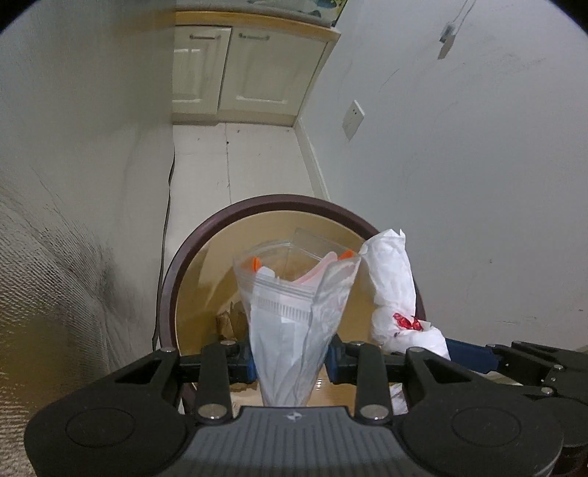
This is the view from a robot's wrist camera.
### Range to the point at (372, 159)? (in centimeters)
67.1

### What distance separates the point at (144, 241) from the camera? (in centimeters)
51.2

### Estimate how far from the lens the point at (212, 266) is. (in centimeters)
25.5

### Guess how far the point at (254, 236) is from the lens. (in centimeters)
28.4

